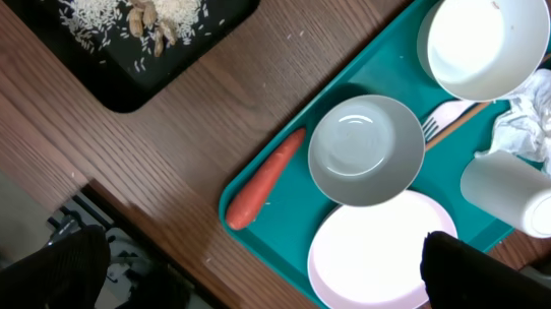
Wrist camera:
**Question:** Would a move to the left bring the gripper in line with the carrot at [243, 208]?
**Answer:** yes

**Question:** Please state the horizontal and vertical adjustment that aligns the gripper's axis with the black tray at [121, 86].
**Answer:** left: 151 mm; down: 41 mm

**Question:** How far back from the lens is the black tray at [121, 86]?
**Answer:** 344 mm

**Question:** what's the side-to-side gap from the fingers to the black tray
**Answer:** left: 151 mm

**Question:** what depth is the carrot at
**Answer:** 360 mm

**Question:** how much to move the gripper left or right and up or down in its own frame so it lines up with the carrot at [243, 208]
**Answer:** left: 25 mm; down: 166 mm

